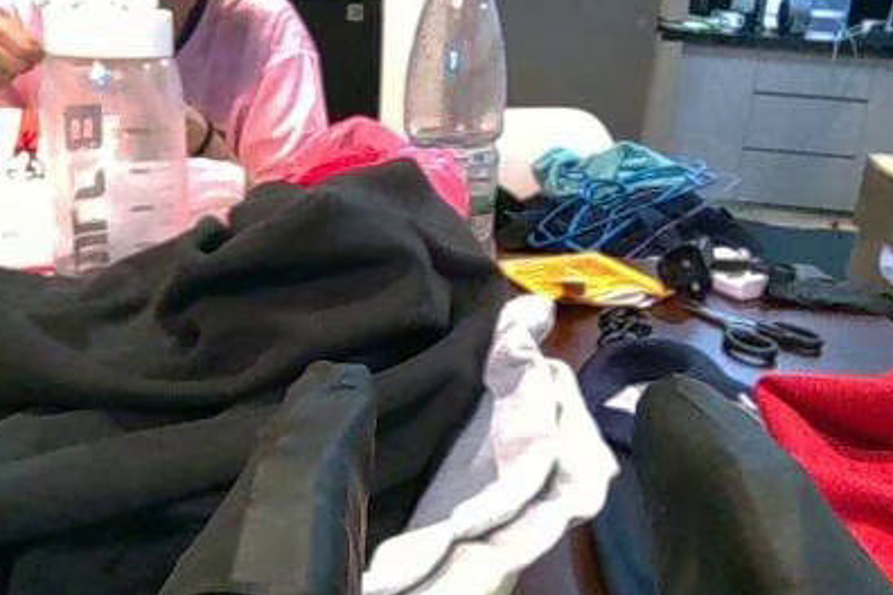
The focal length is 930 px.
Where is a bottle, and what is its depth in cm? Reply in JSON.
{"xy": [454, 107], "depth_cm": 67.9}
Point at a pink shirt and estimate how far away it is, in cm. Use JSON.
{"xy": [249, 64], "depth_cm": 100.4}
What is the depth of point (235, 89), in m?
1.006
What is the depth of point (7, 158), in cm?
58.8
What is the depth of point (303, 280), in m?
0.278
